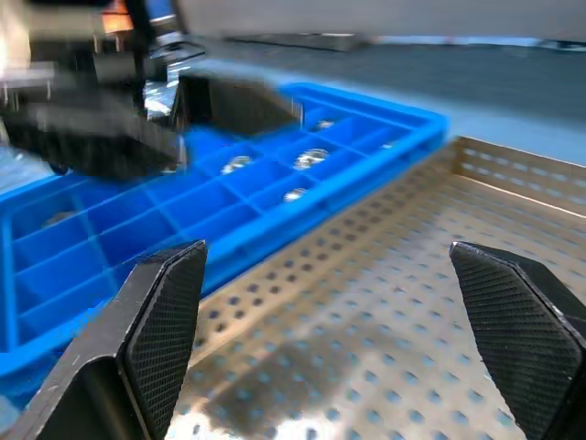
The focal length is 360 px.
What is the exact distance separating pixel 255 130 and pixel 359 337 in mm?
136

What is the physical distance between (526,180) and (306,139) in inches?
7.34

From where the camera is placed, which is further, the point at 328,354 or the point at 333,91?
the point at 333,91

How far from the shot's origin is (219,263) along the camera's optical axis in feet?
0.674

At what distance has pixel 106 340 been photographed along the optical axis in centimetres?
6.0

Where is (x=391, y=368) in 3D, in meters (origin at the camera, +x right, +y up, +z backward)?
(0.058, -0.082, -0.196)

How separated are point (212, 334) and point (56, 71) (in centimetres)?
15.9

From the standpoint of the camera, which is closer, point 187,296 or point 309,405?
point 187,296

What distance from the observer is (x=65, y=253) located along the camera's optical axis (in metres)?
0.259

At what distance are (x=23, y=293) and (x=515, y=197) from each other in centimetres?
37.3

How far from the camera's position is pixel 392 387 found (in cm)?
18.8

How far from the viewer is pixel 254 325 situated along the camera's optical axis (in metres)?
0.227

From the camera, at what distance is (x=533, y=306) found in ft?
0.229

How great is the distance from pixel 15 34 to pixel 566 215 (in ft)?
1.119

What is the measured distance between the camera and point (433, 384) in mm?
185

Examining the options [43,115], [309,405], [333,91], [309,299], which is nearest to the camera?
[43,115]

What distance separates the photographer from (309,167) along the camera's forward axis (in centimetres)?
31.4

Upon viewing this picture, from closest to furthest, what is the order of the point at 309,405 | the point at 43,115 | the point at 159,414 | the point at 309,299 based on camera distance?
the point at 159,414, the point at 43,115, the point at 309,405, the point at 309,299

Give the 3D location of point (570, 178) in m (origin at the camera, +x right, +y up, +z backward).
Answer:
(0.206, 0.030, -0.254)

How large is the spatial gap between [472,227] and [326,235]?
11.2 centimetres

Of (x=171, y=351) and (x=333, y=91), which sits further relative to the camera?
(x=333, y=91)

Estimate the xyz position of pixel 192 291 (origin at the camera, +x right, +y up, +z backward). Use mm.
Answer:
(-23, -18, -90)

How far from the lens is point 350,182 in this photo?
0.247m
